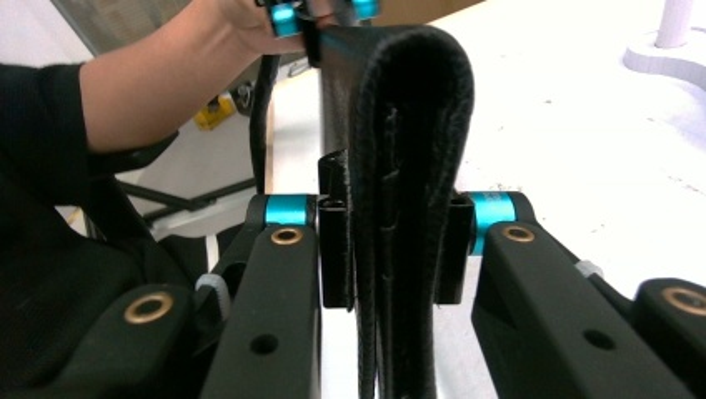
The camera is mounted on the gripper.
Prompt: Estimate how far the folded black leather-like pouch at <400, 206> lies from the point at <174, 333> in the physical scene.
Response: approx. 4.7 cm

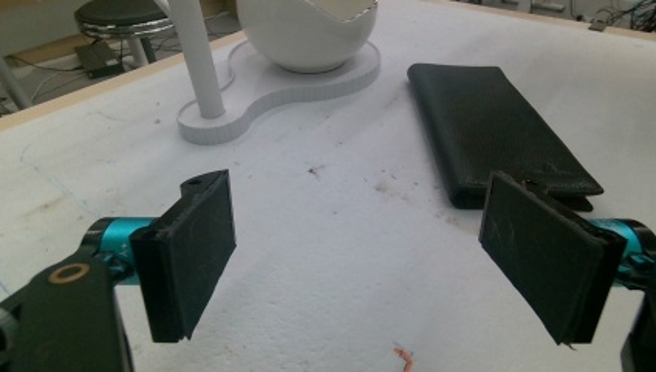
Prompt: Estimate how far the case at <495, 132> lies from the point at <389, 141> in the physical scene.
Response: approx. 8.0 cm

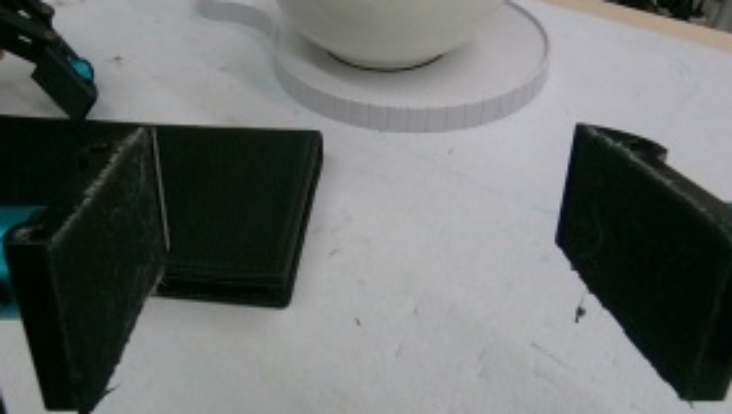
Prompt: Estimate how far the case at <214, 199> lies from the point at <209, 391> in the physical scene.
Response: approx. 7.8 cm

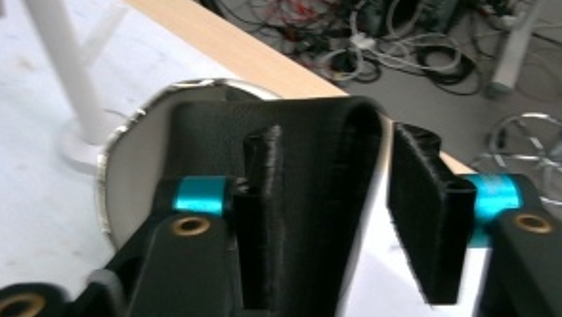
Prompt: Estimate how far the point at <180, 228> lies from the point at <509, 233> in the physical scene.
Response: approx. 5.8 cm

